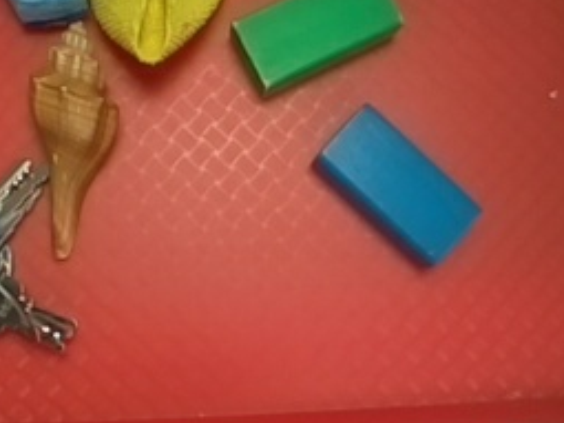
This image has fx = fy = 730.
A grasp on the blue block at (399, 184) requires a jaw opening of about 3.3 cm.
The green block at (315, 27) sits 27.4 cm from the camera.
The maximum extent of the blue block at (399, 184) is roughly 6.3 cm.
